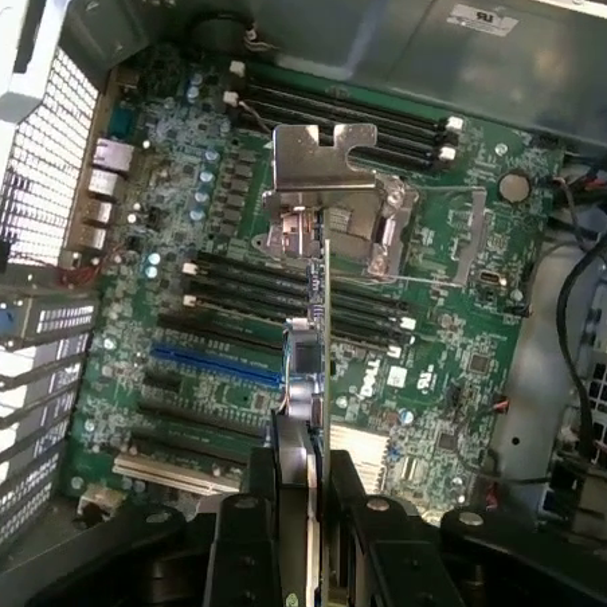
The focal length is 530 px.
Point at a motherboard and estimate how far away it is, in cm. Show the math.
Position in the image: (202, 284)
Edges: (101, 267), (516, 343)
Apparent span = √((516 − 101)² + (343 − 267)²) = 422 px
True span ≈ 28.8 cm
Depth = focal length × true span / apparent span = 530 × 28.8 / 422 = 36.2 cm
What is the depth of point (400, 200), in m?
0.352
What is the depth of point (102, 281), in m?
0.363
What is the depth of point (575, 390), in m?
0.370
